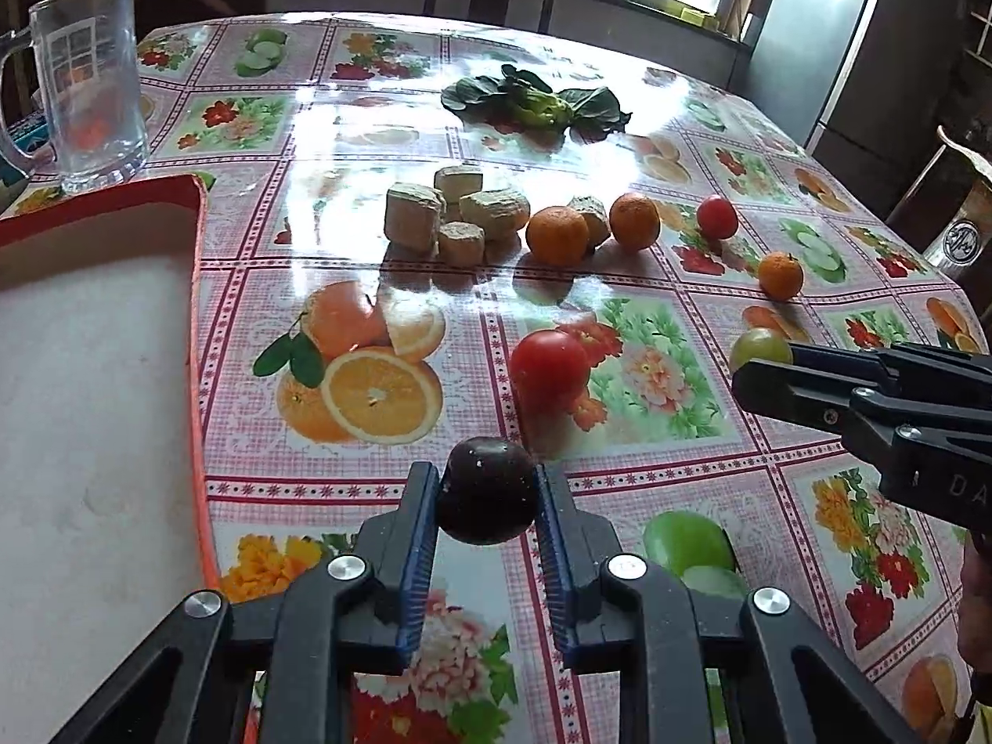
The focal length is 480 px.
**Question:** Compared with 3 in, is the red tomato at (549, 369) narrower? Yes or no?
**Answer:** yes

**Question:** which way would the green fruit at (679, 539) have to go, left or right, to be in the middle of the frame horizontally?
**Answer:** left

**Question:** Given the location of the red tomato at (549, 369), what camera-frame translation (left/right, up/down, forward/back) would bring the green fruit at (679, 539) to it?
**Answer:** left by 2.0 in, then up by 2.6 in, then forward by 0.7 in

